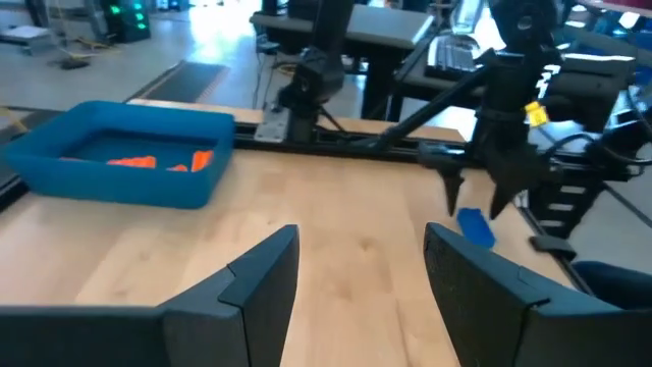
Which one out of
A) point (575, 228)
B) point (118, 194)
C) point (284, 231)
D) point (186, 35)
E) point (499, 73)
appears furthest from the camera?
point (186, 35)

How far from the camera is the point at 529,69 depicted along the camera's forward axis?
14.06 inches

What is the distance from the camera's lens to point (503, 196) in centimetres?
42.4

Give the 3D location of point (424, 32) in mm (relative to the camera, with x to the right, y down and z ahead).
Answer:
(279, -452, 958)

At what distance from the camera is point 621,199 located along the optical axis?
214.7cm

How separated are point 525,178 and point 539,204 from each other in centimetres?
32.4

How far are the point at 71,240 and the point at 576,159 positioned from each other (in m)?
0.852

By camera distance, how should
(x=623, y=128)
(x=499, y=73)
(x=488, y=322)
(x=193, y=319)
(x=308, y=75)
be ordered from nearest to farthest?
(x=193, y=319) → (x=488, y=322) → (x=499, y=73) → (x=308, y=75) → (x=623, y=128)

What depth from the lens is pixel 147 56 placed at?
142.54 inches

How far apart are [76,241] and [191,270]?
0.146 metres

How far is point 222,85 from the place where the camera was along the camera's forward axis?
3173 mm

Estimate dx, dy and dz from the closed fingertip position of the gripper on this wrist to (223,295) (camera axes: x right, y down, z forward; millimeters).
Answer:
(-30, 2, -46)

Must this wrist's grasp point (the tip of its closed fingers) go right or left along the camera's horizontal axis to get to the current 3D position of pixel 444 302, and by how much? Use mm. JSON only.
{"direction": "right", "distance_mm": 21}

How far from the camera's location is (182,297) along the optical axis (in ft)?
0.207

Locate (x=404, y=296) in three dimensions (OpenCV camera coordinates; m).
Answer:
(0.085, 0.122, 0.368)

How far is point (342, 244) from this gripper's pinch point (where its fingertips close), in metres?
0.319

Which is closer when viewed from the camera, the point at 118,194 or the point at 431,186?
the point at 118,194

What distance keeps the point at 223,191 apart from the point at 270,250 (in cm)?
42.8

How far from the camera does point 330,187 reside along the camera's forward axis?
0.524 m

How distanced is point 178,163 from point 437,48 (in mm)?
817

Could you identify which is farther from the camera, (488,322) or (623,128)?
(623,128)

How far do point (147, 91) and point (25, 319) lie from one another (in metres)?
3.346

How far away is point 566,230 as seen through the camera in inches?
27.05

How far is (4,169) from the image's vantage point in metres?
0.449

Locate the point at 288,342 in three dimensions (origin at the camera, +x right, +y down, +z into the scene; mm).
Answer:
(-38, 147, 311)

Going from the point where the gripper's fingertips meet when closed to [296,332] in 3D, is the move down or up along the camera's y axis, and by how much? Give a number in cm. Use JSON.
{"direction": "down", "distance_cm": 12.3}

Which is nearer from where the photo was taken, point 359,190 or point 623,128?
point 359,190
